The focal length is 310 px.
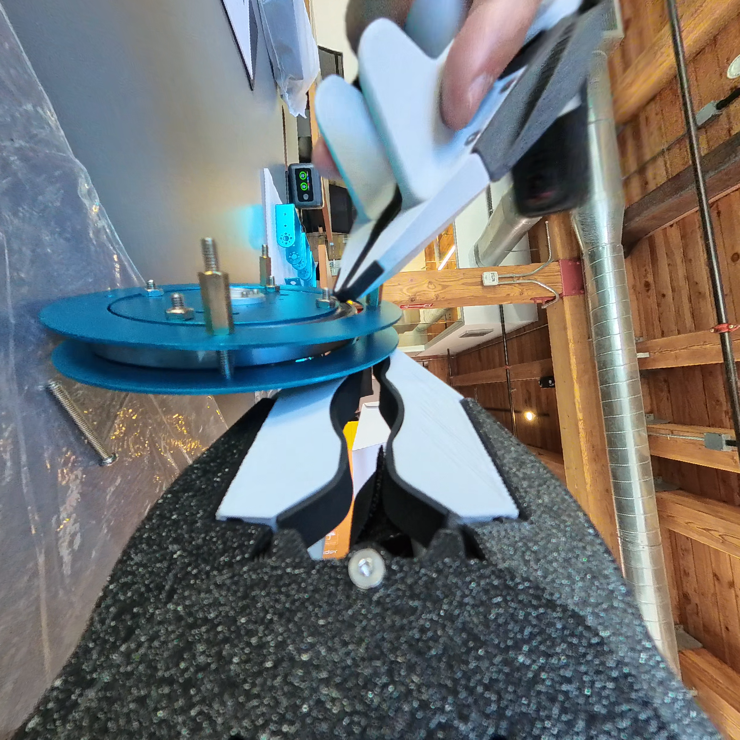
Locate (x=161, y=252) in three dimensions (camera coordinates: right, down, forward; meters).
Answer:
(-0.114, -0.064, 0.169)

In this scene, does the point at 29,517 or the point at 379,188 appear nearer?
the point at 29,517

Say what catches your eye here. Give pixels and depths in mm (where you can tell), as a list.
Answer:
- long loose screw (80, 420): 110 mm
- bag (39, 324)
- top plate (140, 320): 89 mm
- taller standoff (214, 296): 78 mm

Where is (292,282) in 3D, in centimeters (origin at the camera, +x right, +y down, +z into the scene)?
(-11.4, -12.9, 45.9)

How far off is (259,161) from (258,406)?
0.414 m

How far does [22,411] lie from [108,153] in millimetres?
115

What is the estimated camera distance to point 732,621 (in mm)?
2250

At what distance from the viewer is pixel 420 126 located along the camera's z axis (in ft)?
0.346

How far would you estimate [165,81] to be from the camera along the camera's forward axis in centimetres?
18.5

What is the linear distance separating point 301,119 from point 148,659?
188.8cm

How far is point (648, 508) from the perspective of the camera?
225.4 cm

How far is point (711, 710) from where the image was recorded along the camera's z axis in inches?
85.38

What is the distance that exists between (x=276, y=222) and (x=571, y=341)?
3074 millimetres

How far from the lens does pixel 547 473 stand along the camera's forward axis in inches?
2.82

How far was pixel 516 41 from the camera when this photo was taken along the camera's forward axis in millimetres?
101

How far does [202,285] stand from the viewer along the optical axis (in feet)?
0.252

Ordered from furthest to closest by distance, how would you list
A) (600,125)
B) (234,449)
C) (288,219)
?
(600,125)
(288,219)
(234,449)

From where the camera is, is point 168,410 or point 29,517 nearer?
point 29,517
